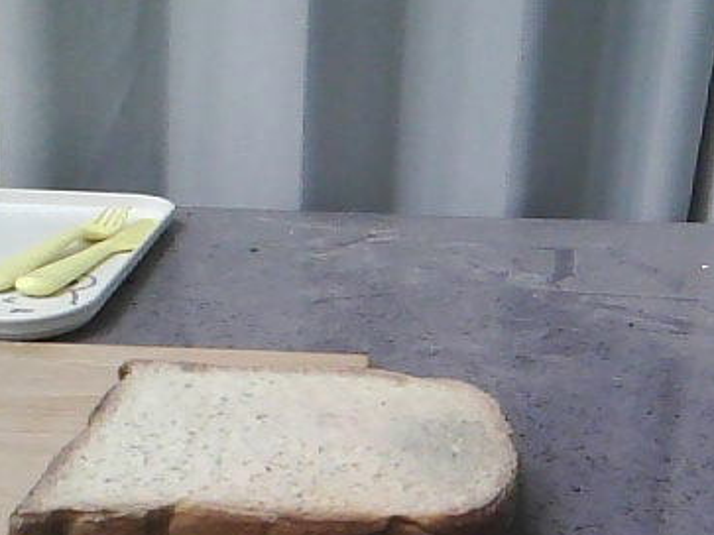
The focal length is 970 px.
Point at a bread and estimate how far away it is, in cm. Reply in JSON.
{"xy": [274, 471], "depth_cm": 28.6}
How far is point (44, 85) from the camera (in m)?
0.706
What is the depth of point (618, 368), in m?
0.461
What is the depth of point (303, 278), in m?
0.574
